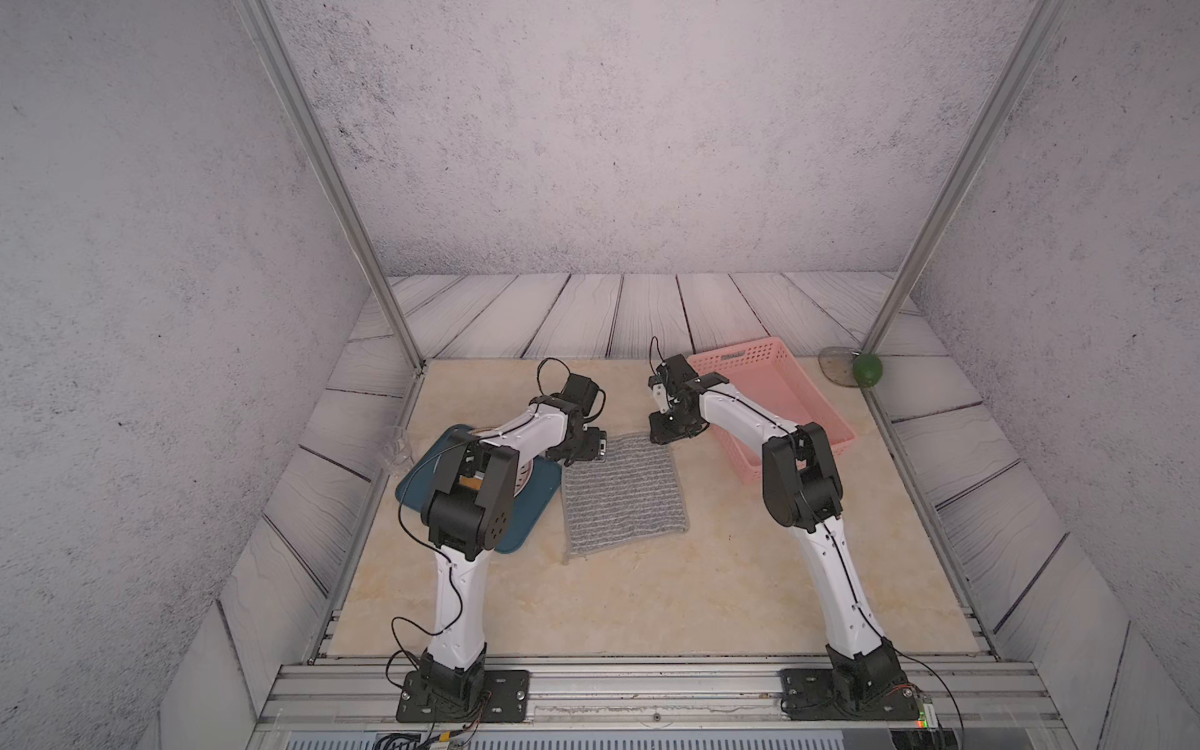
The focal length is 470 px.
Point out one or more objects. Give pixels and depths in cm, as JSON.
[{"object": "green ball", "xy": [868, 369], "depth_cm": 116.4}, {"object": "grey round coaster", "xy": [839, 364], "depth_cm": 122.9}, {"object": "aluminium base rail", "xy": [989, 698], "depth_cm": 75.1}]
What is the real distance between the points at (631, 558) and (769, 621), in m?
0.262
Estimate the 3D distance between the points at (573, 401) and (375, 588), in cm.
50.3
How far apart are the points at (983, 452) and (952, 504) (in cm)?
13.6
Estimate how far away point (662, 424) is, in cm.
97.4
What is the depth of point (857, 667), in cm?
64.1
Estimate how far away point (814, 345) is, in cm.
124.7
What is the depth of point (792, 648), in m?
0.798
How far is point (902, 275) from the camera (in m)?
1.063
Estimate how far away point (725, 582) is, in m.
0.869
